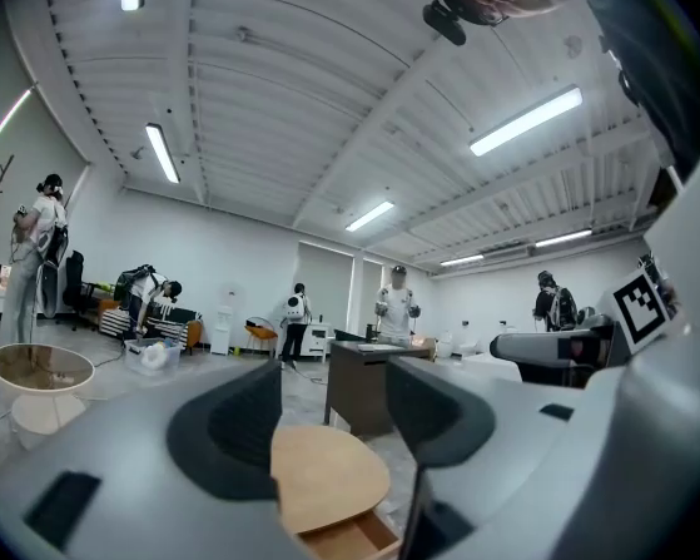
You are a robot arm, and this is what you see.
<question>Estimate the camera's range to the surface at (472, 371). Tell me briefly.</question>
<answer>It's about 1.89 metres away.</answer>
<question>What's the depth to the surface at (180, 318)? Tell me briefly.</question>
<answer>About 2.48 metres from the camera.</answer>
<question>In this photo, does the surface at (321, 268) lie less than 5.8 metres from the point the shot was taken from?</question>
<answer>yes</answer>
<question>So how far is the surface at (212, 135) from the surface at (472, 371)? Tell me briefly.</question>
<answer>Roughly 4.18 metres.</answer>
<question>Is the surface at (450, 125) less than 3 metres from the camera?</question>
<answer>yes</answer>
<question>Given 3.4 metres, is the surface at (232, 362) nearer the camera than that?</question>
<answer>yes</answer>
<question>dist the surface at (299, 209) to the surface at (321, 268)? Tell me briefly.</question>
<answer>approx 1.46 metres</answer>
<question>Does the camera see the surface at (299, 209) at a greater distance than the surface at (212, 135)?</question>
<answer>yes</answer>
